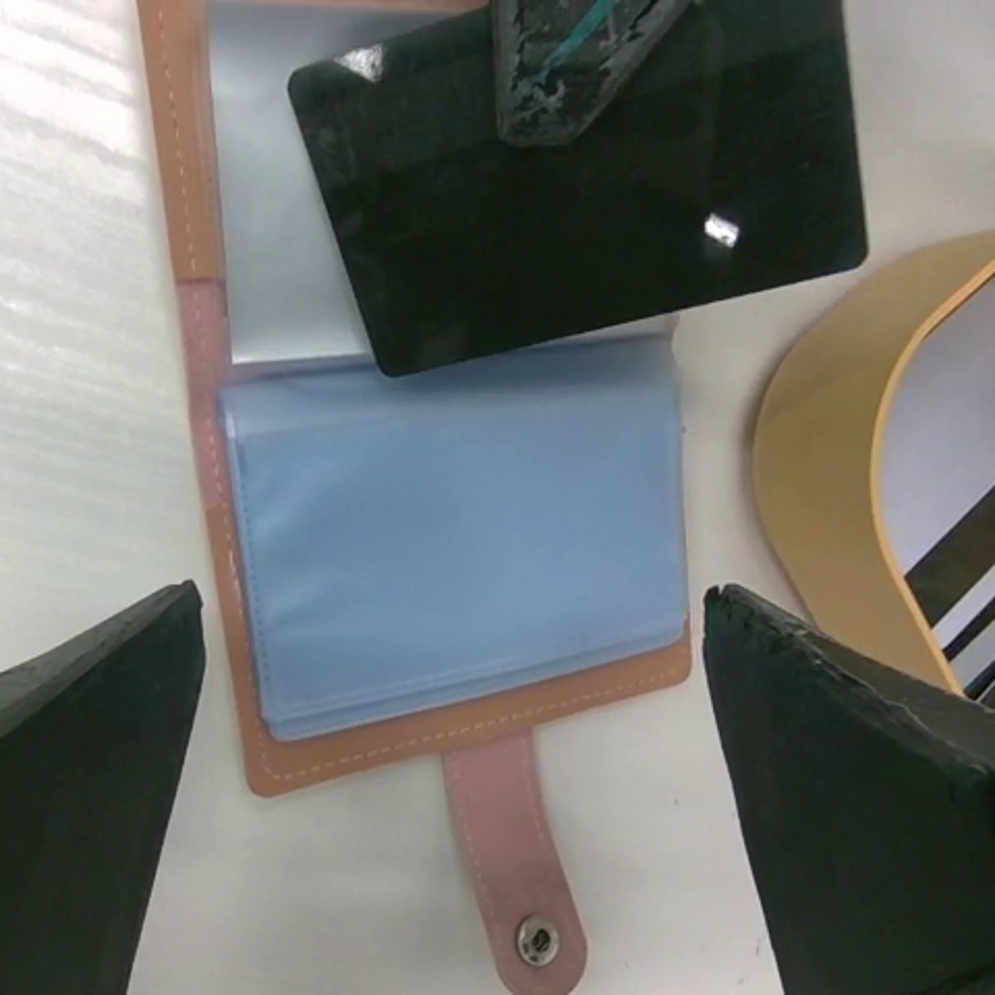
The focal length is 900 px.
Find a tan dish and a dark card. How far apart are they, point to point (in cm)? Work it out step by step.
Tan dish: pixel (830, 438), depth ≈ 18.1 cm
Dark card: pixel (581, 187), depth ≈ 14.4 cm
Offset across the image ≈ 6.7 cm
Depth offset = 18.1 - 14.4 = 3.7 cm
Total distance = √(offset across the image² + depth offset²) = √(6.7² + 3.7²) = 7.7 cm
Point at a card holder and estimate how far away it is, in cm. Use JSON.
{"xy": [457, 498], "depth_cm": 17.6}
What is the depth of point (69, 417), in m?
0.16
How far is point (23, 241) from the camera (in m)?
0.15
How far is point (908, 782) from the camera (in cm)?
8.1
